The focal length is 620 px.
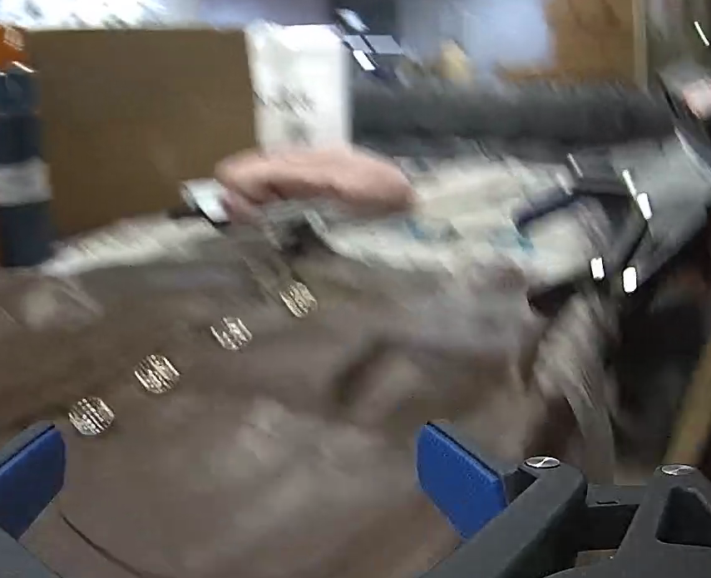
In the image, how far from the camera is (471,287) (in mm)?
473

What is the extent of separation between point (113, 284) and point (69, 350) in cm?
12.2

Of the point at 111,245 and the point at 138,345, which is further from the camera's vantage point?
the point at 111,245

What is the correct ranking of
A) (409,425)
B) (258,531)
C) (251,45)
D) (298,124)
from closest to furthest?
(258,531), (409,425), (251,45), (298,124)

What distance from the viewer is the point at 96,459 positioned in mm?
260

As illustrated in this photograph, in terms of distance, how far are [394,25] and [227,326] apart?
607.7cm

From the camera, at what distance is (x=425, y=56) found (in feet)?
18.933

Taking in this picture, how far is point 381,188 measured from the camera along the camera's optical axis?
71.1 centimetres

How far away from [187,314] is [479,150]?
5.865ft

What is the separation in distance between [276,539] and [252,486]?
0.114 ft

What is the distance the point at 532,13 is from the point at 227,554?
6018 millimetres

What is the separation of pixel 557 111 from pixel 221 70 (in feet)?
4.367

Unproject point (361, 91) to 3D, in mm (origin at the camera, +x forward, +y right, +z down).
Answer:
(2218, 36, -725)

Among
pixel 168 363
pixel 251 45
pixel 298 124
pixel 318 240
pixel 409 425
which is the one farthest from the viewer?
pixel 298 124

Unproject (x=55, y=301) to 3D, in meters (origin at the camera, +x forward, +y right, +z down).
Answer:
(0.443, -0.232, 0.010)

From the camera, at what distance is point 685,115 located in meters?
0.353

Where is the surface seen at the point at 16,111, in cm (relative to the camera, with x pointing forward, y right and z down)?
(55.0, -34.1, -18.5)

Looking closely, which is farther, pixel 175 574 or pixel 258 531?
pixel 258 531

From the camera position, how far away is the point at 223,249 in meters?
0.569

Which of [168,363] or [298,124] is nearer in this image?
[168,363]

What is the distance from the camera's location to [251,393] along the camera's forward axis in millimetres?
322

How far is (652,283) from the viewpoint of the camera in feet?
1.093

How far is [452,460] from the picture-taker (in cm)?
12.5
